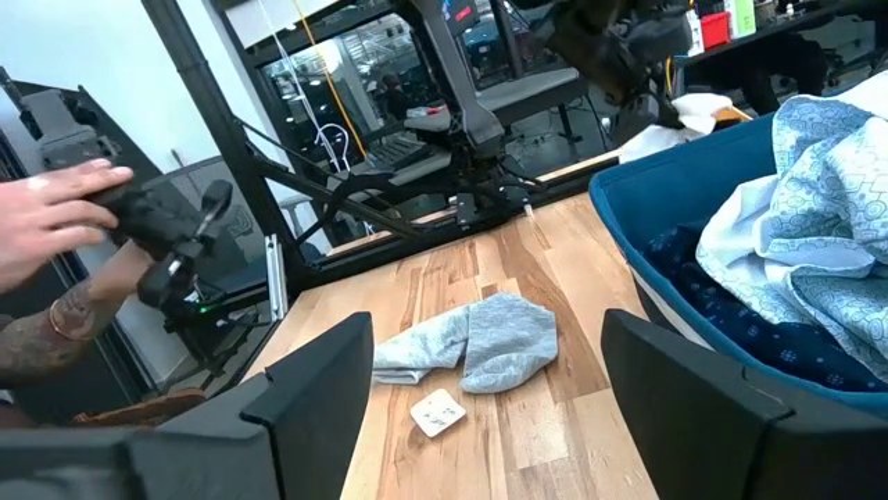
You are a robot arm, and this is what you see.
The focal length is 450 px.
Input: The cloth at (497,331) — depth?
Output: 418 mm.
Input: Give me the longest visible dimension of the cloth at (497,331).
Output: 166 mm.
